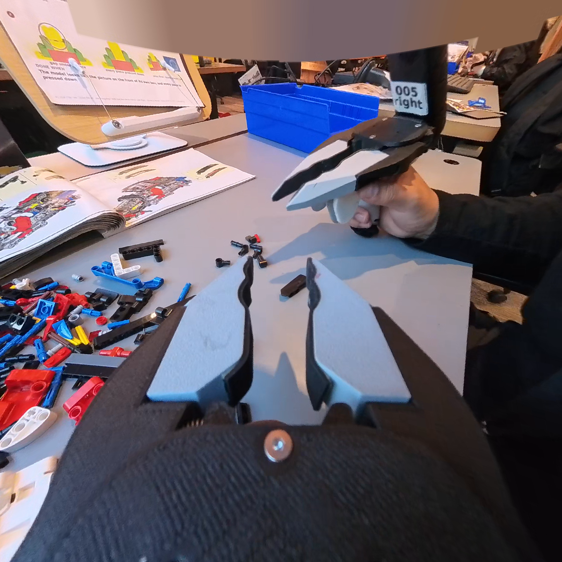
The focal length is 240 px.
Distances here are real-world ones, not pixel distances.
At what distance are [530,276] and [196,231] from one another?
422 millimetres

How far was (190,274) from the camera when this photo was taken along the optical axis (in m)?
0.254

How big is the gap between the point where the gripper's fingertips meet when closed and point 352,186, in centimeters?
11.0

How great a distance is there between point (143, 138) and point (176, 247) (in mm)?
442

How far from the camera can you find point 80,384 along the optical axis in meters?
0.168

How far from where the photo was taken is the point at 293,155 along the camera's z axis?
0.544 m

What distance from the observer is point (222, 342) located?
3.07 inches

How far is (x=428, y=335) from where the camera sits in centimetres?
21.4

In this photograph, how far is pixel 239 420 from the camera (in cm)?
15.3

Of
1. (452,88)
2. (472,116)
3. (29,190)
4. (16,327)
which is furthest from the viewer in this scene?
(452,88)

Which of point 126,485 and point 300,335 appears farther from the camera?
point 300,335

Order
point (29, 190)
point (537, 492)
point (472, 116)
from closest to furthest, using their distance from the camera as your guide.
point (537, 492) < point (29, 190) < point (472, 116)

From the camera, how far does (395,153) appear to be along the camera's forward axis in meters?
0.213

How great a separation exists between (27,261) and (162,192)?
189 mm

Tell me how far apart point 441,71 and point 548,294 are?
0.196 metres

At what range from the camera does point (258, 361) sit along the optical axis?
0.188 metres

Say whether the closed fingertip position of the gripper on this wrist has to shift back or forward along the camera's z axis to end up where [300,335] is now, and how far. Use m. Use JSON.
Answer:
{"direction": "forward", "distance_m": 0.056}

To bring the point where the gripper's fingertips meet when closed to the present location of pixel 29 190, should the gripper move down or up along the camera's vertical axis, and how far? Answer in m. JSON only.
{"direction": "up", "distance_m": 0.102}

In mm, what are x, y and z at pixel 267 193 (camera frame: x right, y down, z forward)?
(-24, -148, 400)

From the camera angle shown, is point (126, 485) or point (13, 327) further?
point (13, 327)

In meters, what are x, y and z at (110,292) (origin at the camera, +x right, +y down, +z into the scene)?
(-0.164, 0.011, 0.226)

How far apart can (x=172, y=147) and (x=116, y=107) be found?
14.3 cm

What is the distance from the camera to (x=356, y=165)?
0.696ft

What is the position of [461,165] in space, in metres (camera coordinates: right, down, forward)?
(0.427, -0.273, 0.558)

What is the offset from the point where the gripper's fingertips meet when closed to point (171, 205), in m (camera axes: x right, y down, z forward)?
(-0.161, -0.096, 0.194)

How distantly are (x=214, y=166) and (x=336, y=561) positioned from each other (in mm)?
526

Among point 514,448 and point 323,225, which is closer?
point 514,448
